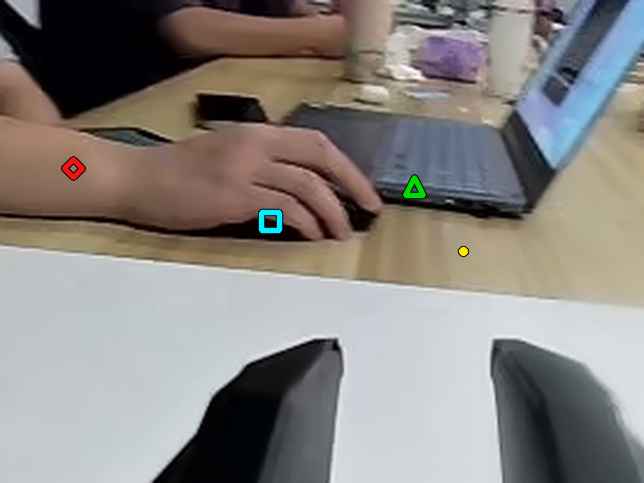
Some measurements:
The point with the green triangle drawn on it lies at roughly 50.3 cm from the camera.
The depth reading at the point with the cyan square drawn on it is 41.8 cm.
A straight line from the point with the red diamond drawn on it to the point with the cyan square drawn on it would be 11.5 cm long.
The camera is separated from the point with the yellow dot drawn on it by 41.7 cm.
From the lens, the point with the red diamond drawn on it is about 42.1 cm away.
